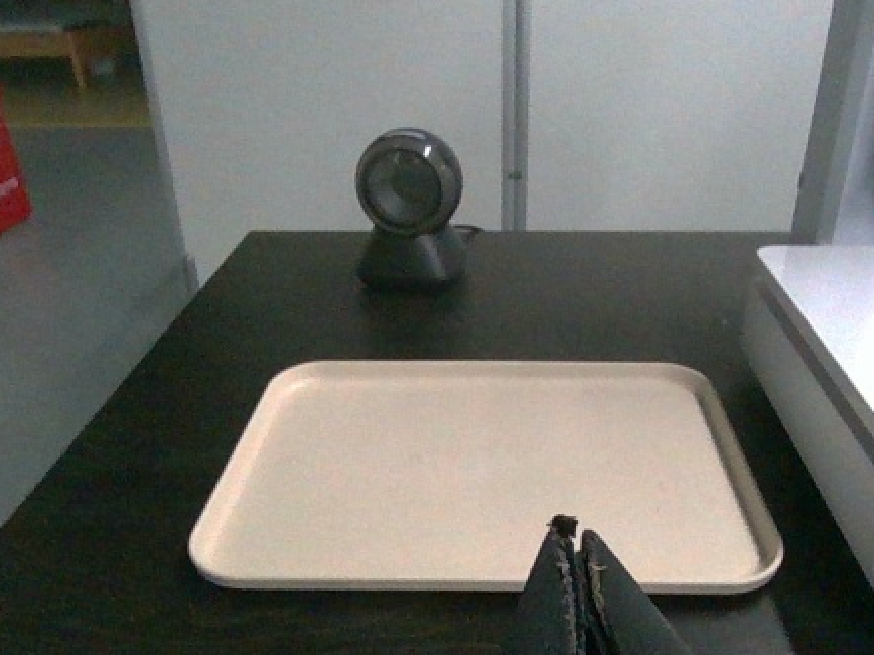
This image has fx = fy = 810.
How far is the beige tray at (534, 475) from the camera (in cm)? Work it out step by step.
Actual size ≈ 30.4 cm
Endpoints: (225, 473), (752, 478)
Size in the image = √((752 − 225)² + (478 − 473)²) = 527 px
Distance from the camera = focal length × actual size / size in the image = 810 × 30.4 / 527 = 46.7 cm
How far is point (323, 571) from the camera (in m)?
0.412
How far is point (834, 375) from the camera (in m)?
0.416
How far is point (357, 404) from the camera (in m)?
0.553
